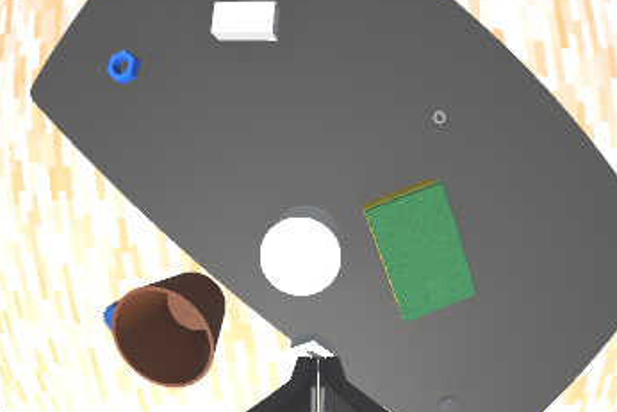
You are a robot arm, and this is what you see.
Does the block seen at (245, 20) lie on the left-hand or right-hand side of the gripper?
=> left
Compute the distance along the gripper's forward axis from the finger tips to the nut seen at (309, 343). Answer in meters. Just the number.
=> 0.159
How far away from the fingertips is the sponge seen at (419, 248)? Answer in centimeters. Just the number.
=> 15.7
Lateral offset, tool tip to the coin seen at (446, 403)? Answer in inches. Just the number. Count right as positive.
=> +5.1
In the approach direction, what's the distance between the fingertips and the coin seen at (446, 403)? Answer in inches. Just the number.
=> 6.8
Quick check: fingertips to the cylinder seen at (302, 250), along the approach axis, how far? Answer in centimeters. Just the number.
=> 11.4
